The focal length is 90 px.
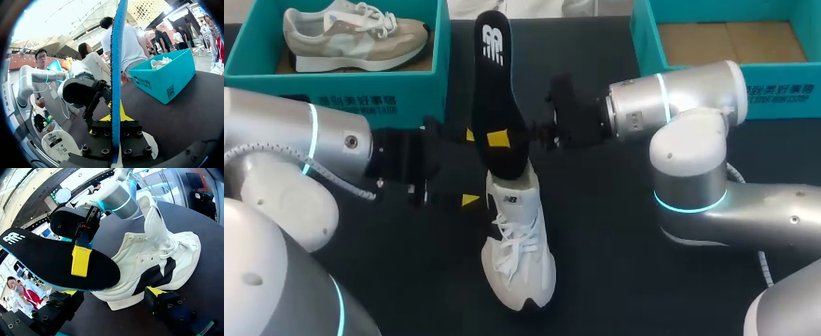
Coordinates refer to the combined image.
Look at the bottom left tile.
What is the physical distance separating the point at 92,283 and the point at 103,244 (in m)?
0.35

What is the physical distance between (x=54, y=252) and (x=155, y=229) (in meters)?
0.14

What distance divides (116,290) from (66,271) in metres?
0.08

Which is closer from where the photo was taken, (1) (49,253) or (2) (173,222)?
(1) (49,253)

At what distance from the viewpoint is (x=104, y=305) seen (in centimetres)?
20.1

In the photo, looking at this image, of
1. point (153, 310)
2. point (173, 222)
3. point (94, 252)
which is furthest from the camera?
point (173, 222)

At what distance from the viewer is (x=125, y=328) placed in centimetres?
13.0

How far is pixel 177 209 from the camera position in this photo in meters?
0.35

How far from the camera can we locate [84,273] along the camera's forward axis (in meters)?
0.11

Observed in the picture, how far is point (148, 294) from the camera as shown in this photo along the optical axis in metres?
0.09

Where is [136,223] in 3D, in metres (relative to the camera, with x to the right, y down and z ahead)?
(0.132, -0.158, 0.447)

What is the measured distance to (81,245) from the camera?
11.7 cm

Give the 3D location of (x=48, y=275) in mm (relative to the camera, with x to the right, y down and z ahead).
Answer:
(-78, 28, 81)

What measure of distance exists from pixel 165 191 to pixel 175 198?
1046 millimetres

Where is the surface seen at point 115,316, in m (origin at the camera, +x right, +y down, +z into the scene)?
(0.007, 0.152, 0.162)

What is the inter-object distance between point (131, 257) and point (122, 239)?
23.4 cm

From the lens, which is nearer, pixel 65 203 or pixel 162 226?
pixel 162 226

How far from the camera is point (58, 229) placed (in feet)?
0.52

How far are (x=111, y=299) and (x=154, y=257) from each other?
10.5 centimetres

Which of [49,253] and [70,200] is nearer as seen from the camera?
[49,253]

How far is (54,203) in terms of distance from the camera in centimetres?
486.8

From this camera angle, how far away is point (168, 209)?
385 mm

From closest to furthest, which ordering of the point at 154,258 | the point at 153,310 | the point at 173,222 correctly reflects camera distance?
the point at 153,310 < the point at 154,258 < the point at 173,222
